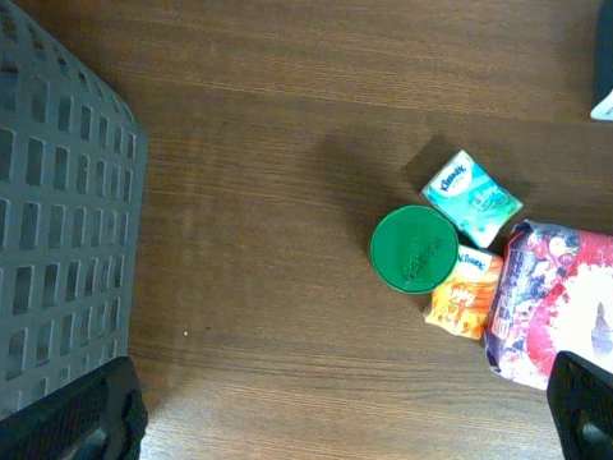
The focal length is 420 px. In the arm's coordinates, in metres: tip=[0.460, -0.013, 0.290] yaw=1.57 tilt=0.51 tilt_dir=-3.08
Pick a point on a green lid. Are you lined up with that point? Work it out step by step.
Green lid: pixel (415, 244)
Spot straight below the gripper: (356, 282)
Gap right in the picture ≈ 0.045 m
Gap up in the picture ≈ 0.034 m
Picture right, in the arm's axes = (cos(yaw), sin(yaw)) = (cos(1.57), sin(1.57)) = (0.001, 1.000)
Picture up, in the arm's axes = (-sin(yaw), cos(yaw)) = (-1.000, 0.001)
Move = gap right × picture right + gap up × picture up = 0.045 × (0.001, 1.000) + 0.034 × (-1.000, 0.001) = (-0.034, 0.045) m
Target = tip + move = (0.460, -0.013) + (-0.034, 0.045) = (0.426, 0.032) m
Distance to move = √((-0.034)² + 0.045²) = 0.056 m
Lined up (within 0.02 m)? 0.056 ≥ 0.02, so no
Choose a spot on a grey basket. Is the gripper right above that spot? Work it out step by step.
Grey basket: pixel (44, 139)
Spot straight below the gripper: (356, 282)
Gap right in the picture ≈ -0.183 m
Gap up in the picture ≈ 0.092 m
Picture right, in the arm's axes = (cos(yaw), sin(yaw)) = (cos(1.57), sin(1.57)) = (0.001, 1.000)
Picture up, in the arm's axes = (-sin(yaw), cos(yaw)) = (-1.000, 0.001)
Move = gap right × picture right + gap up × picture up = -0.183 × (0.001, 1.000) + 0.092 × (-1.000, 0.001) = (-0.092, -0.183) m
Target = tip + move = (0.460, -0.013) + (-0.092, -0.183) = (0.368, -0.196) m
Distance to move = √((-0.092)² + (-0.183)²) = 0.205 m
Lined up (within 0.02 m)? 0.205 ≥ 0.02, so no
